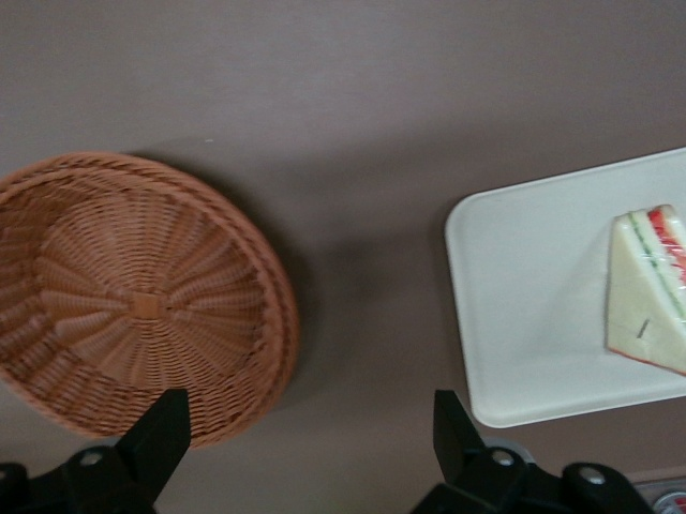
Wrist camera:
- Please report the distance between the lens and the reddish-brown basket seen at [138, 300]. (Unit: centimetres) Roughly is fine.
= 39
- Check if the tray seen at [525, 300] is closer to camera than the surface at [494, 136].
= nope
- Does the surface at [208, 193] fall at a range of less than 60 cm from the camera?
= yep
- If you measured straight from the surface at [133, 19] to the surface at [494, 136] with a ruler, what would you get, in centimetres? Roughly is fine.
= 30
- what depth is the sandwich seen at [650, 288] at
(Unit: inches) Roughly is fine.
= 14
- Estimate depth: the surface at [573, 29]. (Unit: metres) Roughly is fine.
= 0.32
